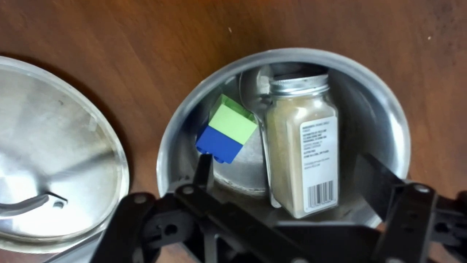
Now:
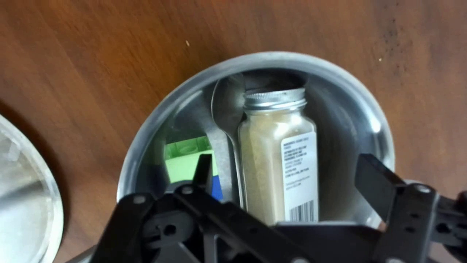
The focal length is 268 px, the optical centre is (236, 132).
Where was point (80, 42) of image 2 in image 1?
[140, 32]
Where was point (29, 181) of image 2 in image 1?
[104, 147]
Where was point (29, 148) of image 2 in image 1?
[103, 121]
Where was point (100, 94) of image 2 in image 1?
[156, 77]
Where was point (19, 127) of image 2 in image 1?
[96, 104]
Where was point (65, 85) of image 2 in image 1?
[128, 70]
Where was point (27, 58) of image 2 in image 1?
[100, 48]
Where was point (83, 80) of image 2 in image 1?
[142, 65]
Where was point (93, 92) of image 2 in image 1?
[151, 75]
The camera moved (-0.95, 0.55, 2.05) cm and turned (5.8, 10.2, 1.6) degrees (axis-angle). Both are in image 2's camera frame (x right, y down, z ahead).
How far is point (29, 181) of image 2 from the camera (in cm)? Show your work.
In image 1: (104, 147)
Lens distortion: small
Corrected for the turn = (104, 147) rotated by (-5.8, -10.2, -1.6) degrees = (37, 183)
Disparity in x = 37 - 29 = 8 px, too small to triangulate
Depth: about 18.7 cm
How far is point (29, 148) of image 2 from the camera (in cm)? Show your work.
In image 1: (103, 121)
Lens distortion: small
Corrected for the turn = (103, 121) rotated by (-5.8, -10.2, -1.6) degrees = (37, 153)
Disparity in x = 37 - 29 = 8 px, too small to triangulate
Depth: about 17.9 cm
